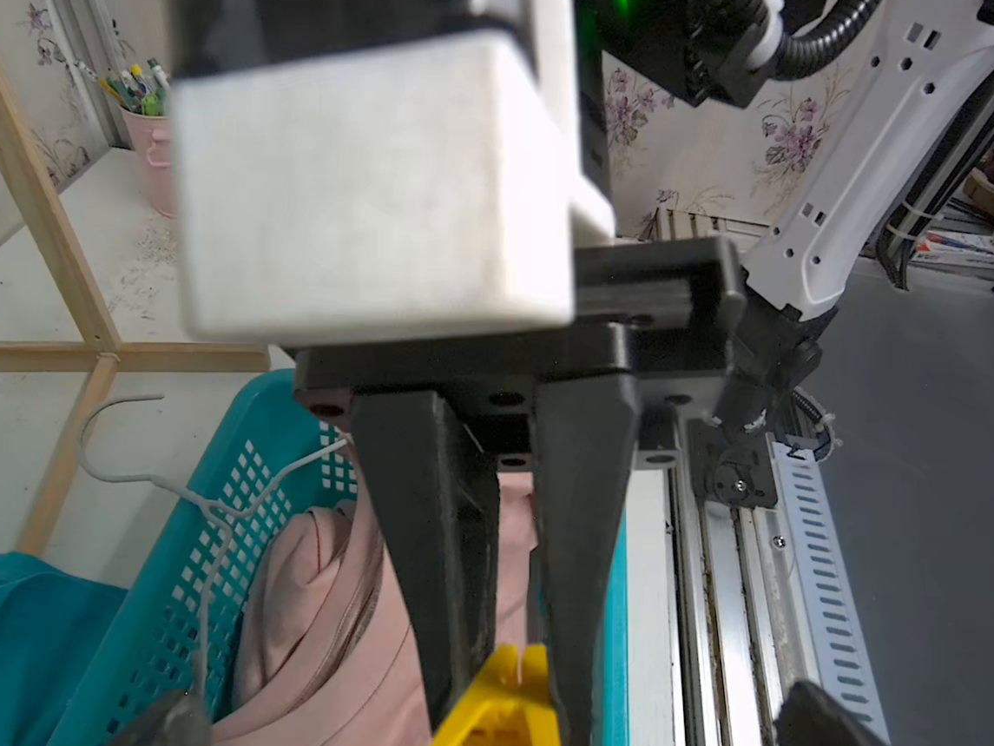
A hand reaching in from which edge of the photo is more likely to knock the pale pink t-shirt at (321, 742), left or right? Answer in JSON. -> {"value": "left"}
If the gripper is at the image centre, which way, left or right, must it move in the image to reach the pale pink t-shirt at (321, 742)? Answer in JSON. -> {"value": "left"}
